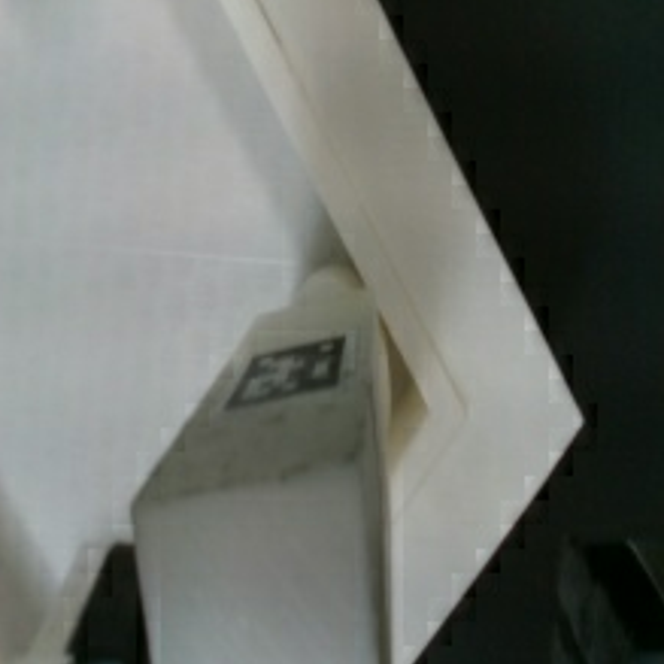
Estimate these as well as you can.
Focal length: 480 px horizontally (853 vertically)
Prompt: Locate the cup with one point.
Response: can't see any cup

Prompt: From the camera's viewpoint, is the leg near x=271, y=492 closer in than the spot at pixel x=207, y=37? (Y/N)
Response: Y

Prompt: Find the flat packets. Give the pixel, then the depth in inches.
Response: flat packets not found

